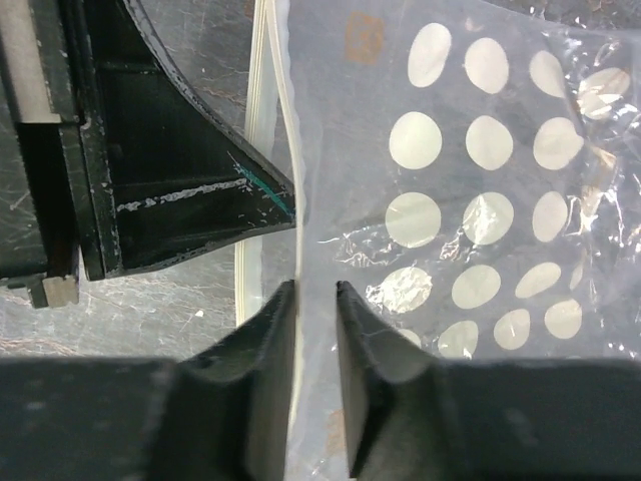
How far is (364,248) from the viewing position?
247 mm

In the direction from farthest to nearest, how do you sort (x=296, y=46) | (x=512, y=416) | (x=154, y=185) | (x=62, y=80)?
(x=296, y=46), (x=154, y=185), (x=62, y=80), (x=512, y=416)

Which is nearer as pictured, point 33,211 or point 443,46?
point 33,211

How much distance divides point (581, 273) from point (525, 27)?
166 mm

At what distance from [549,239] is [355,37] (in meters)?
0.18

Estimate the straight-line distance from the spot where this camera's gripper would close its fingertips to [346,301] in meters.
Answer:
0.03

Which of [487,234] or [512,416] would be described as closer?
[512,416]

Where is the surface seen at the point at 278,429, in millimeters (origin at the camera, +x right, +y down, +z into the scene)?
(-12, 54, 112)

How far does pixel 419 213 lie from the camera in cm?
24.9

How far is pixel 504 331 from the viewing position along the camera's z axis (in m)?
0.26

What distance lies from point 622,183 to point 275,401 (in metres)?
0.28

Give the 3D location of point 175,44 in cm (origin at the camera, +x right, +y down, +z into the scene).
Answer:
(-8.5, -11.6, 22.8)

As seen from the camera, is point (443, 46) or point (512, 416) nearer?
point (512, 416)

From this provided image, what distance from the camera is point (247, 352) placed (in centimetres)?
8.3

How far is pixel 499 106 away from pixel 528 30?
0.167ft

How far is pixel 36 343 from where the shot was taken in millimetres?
239

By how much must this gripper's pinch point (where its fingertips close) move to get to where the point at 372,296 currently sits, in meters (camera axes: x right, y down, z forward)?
(0.035, 0.018, 0.102)

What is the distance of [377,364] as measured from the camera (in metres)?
0.07

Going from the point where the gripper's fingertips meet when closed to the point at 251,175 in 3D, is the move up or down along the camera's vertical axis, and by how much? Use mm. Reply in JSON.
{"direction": "up", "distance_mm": 41}

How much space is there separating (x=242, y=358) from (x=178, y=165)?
7.3 cm

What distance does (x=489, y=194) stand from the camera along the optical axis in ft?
0.83

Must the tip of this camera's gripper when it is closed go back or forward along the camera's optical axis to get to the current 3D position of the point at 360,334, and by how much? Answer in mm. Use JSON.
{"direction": "back", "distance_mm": 54}

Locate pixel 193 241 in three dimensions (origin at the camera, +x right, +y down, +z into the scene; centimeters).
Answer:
(-4.5, 0.0, 13.9)

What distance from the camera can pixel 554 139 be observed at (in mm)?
252

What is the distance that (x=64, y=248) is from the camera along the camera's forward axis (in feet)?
0.35

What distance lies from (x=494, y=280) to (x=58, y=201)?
244 millimetres

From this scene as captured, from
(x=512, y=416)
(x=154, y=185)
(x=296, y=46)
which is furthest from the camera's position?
(x=296, y=46)
